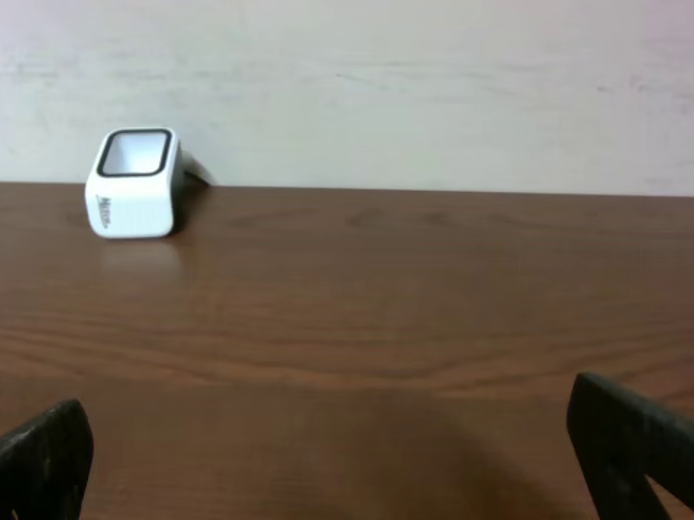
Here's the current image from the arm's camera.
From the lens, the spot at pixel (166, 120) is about 22.3 inches away.
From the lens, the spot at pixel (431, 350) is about 14.1 inches away.
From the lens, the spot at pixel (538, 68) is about 20.8 inches away.
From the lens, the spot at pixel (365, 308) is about 15.7 inches away.
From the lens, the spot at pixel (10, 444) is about 2.7 inches away.
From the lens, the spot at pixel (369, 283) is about 16.8 inches away.
